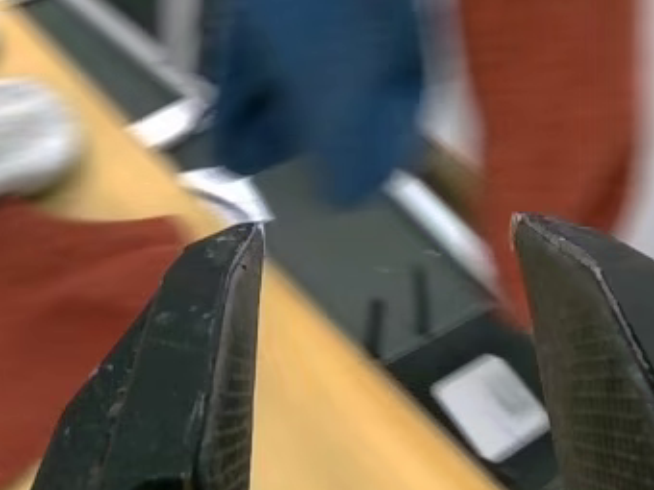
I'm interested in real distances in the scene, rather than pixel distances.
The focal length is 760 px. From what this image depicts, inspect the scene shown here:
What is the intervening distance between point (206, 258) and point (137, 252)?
0.173m

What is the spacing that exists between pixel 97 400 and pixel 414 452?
0.579 ft

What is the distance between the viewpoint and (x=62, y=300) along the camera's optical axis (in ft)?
0.781

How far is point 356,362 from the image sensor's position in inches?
9.73

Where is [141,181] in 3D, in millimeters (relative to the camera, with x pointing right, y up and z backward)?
(-69, 24, -282)

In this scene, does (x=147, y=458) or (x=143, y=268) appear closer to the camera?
(x=147, y=458)

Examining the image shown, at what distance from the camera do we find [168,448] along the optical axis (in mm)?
63

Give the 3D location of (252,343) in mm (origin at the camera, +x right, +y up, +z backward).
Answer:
(-9, -11, -90)

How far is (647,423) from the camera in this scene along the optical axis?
6.6 cm

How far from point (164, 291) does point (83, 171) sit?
0.216m

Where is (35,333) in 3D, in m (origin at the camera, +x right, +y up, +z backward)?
(-0.088, -0.026, -0.233)

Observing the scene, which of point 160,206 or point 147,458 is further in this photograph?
point 160,206

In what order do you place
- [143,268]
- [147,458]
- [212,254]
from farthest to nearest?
1. [143,268]
2. [212,254]
3. [147,458]

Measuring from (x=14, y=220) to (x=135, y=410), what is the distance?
0.208 m

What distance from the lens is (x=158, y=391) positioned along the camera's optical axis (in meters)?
0.068

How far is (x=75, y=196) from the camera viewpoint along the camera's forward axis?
0.894 ft

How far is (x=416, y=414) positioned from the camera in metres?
0.240

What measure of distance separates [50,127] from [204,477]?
241 mm

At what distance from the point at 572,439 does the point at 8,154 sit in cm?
23.5

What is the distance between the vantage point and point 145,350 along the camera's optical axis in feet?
0.238

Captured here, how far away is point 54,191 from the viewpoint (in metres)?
0.272

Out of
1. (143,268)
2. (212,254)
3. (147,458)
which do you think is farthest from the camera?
(143,268)
